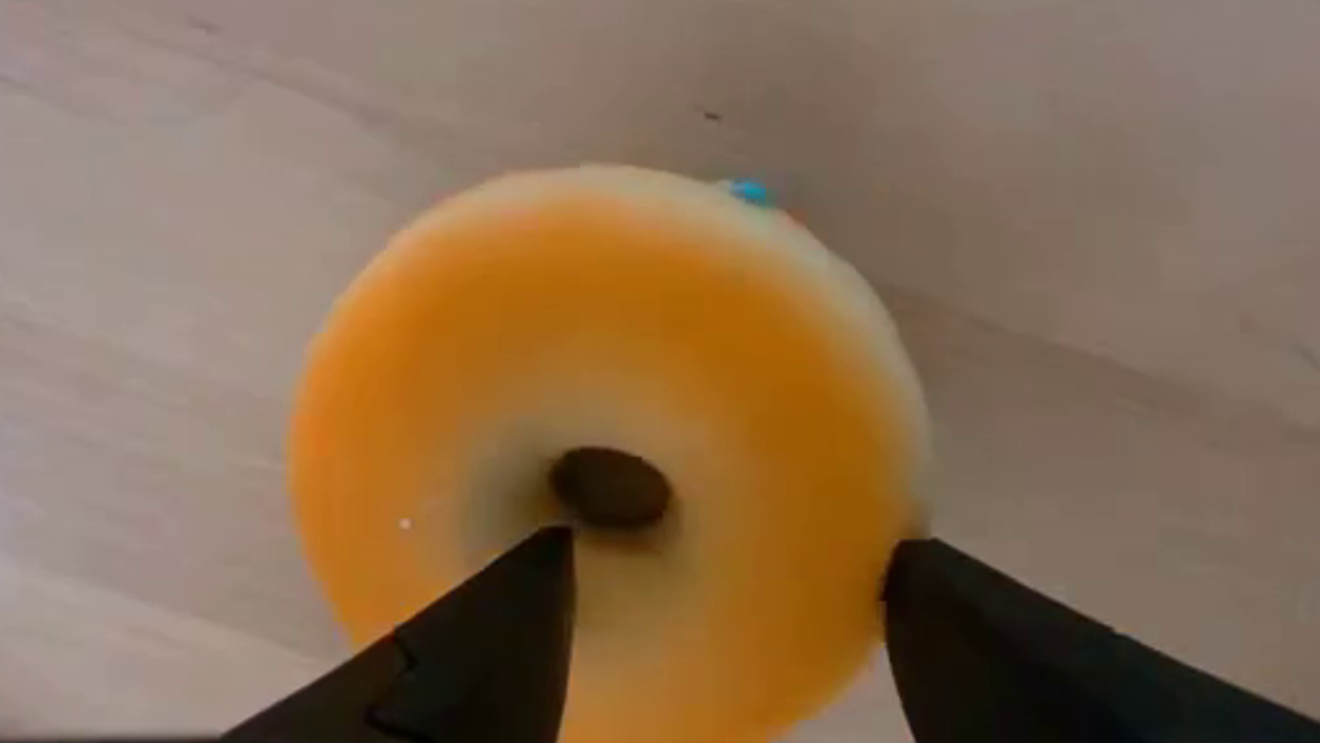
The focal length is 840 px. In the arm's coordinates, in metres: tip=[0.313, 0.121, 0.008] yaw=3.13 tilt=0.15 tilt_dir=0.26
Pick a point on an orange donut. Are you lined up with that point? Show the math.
Orange donut: pixel (614, 452)
Going straight down, the gripper lands at: (739, 561)
Gap right in the picture ≈ -0.016 m
Gap up in the picture ≈ 0.015 m
Picture right, in the arm's axes = (cos(yaw), sin(yaw)) = (cos(3.13), sin(3.13)) = (-1.000, 0.012)
Picture up, in the arm's axes = (-sin(yaw), cos(yaw)) = (-0.012, -1.000)
Move = gap right × picture right + gap up × picture up = -0.016 × (-1.000, 0.012) + 0.015 × (-0.012, -1.000) = (0.016, -0.015) m
Target = tip + move = (0.313, 0.121) + (0.016, -0.015) = (0.329, 0.106) m
Length of the move = √(0.016² + (-0.015)²) = 0.022 m
Lined up (within 0.02 m)? 0.022 ≥ 0.02, so no
